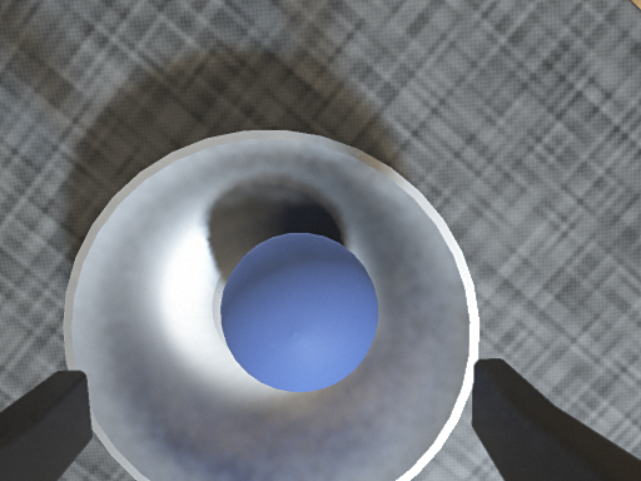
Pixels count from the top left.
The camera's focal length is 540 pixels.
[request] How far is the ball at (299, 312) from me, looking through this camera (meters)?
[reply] 0.167 m
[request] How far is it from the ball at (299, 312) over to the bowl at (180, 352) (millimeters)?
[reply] 82 mm
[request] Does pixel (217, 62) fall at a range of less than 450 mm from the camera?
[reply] Yes
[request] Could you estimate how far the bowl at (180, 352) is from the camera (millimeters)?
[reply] 225 mm
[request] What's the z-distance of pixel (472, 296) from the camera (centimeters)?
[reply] 18.5 cm
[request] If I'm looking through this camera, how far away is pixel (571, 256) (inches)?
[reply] 8.9 in
